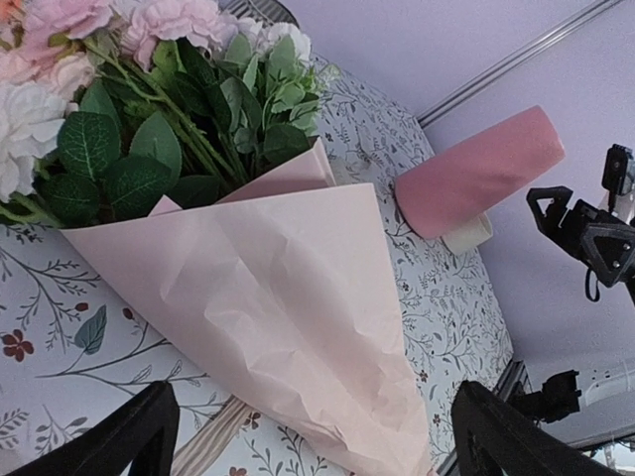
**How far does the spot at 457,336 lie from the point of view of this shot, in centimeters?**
50.0 cm

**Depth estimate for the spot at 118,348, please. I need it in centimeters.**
17.6 cm

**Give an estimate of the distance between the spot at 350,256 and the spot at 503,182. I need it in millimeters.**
358 mm

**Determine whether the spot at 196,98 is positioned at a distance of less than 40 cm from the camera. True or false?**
true

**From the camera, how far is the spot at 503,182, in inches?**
16.9 in

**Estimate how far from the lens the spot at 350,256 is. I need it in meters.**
0.190 m

